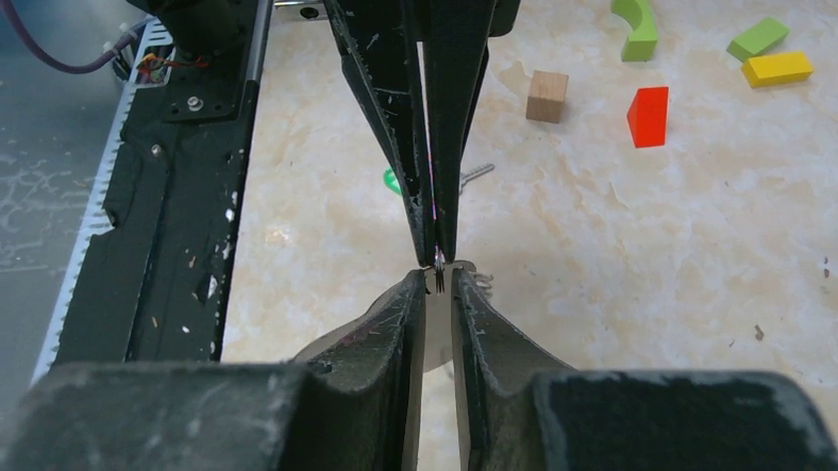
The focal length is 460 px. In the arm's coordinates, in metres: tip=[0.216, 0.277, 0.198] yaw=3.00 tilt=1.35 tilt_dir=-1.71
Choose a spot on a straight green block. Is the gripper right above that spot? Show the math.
Straight green block: pixel (759, 39)
Where the gripper would land: (438, 282)
Offset right in the image ≈ 0.284 m
Offset up in the image ≈ 0.287 m
Image right, in the arm's axes = (cos(yaw), sin(yaw)) = (cos(3.00), sin(3.00)) = (-0.990, 0.141)
Image up, in the arm's axes = (-sin(yaw), cos(yaw)) = (-0.141, -0.990)
Move = offset right × image right + offset up × image up = 0.284 × (-0.990, 0.141) + 0.287 × (-0.141, -0.990) = (-0.322, -0.244) m
Target = tip + move = (0.216, 0.277) + (-0.322, -0.244) = (-0.106, 0.033) m
Distance to move = √((-0.322)² + (-0.244)²) = 0.404 m
Lined up (within 0.02 m)? 0.404 ≥ 0.02, so no
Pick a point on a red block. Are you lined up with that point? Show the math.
Red block: pixel (647, 117)
Where the gripper would land: (438, 282)
Offset right in the image ≈ 0.164 m
Offset up in the image ≈ 0.198 m
Image right, in the arm's axes = (cos(yaw), sin(yaw)) = (cos(3.00), sin(3.00)) = (-0.990, 0.141)
Image up, in the arm's axes = (-sin(yaw), cos(yaw)) = (-0.141, -0.990)
Move = offset right × image right + offset up × image up = 0.164 × (-0.990, 0.141) + 0.198 × (-0.141, -0.990) = (-0.190, -0.173) m
Target = tip + move = (0.216, 0.277) + (-0.190, -0.173) = (0.026, 0.104) m
Distance to move = √((-0.190)² + (-0.173)²) = 0.257 m
Lined up (within 0.02 m)? 0.257 ≥ 0.02, so no
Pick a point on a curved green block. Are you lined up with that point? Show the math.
Curved green block: pixel (631, 5)
Where the gripper would land: (438, 282)
Offset right in the image ≈ 0.174 m
Offset up in the image ≈ 0.331 m
Image right, in the arm's axes = (cos(yaw), sin(yaw)) = (cos(3.00), sin(3.00)) = (-0.990, 0.141)
Image up, in the arm's axes = (-sin(yaw), cos(yaw)) = (-0.141, -0.990)
Move = offset right × image right + offset up × image up = 0.174 × (-0.990, 0.141) + 0.331 × (-0.141, -0.990) = (-0.219, -0.303) m
Target = tip + move = (0.216, 0.277) + (-0.219, -0.303) = (-0.003, -0.026) m
Distance to move = √((-0.219)² + (-0.303)²) = 0.374 m
Lined up (within 0.02 m)? 0.374 ≥ 0.02, so no
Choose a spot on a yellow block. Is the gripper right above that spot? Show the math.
Yellow block: pixel (774, 69)
Where the gripper would land: (438, 282)
Offset right in the image ≈ 0.287 m
Offset up in the image ≈ 0.251 m
Image right, in the arm's axes = (cos(yaw), sin(yaw)) = (cos(3.00), sin(3.00)) = (-0.990, 0.141)
Image up, in the arm's axes = (-sin(yaw), cos(yaw)) = (-0.141, -0.990)
Move = offset right × image right + offset up × image up = 0.287 × (-0.990, 0.141) + 0.251 × (-0.141, -0.990) = (-0.320, -0.208) m
Target = tip + move = (0.216, 0.277) + (-0.320, -0.208) = (-0.104, 0.069) m
Distance to move = √((-0.320)² + (-0.208)²) = 0.382 m
Lined up (within 0.02 m)? 0.382 ≥ 0.02, so no
